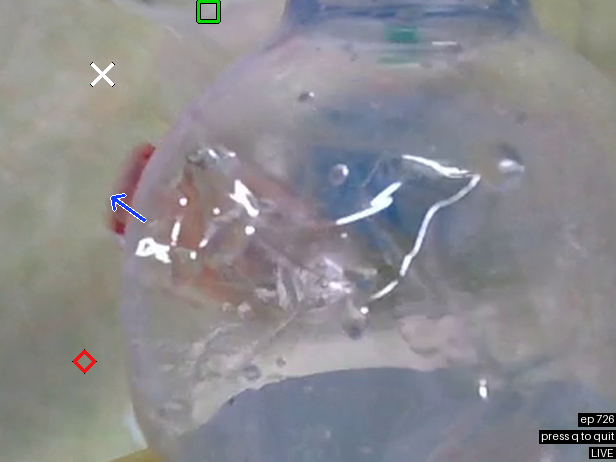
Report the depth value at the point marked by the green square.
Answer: approximately 33.0 cm
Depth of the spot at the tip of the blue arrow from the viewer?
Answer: approximately 43.5 cm
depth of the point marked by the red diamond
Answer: approximately 40.6 cm
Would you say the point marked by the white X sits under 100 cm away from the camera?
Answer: yes
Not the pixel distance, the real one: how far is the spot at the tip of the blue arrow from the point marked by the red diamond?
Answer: approximately 9.9 cm
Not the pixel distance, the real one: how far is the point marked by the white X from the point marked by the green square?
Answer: approximately 18.0 cm
